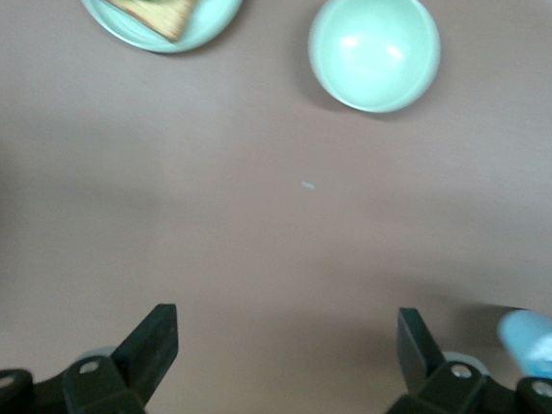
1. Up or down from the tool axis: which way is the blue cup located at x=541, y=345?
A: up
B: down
B
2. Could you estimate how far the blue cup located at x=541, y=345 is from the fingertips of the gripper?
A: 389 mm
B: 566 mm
A
